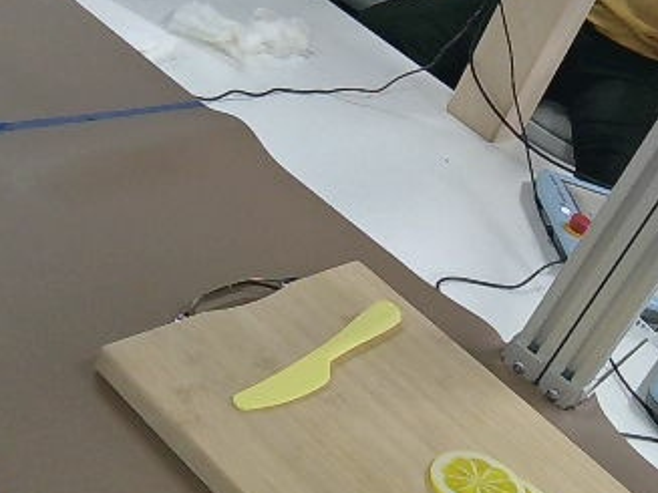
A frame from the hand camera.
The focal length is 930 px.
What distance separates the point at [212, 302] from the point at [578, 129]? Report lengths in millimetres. around 1076 mm
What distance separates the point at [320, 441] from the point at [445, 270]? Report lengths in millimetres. around 496 mm
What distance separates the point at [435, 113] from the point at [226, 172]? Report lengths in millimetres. around 656 mm
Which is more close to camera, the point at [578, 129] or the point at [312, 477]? the point at [312, 477]
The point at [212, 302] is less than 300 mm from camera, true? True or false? false
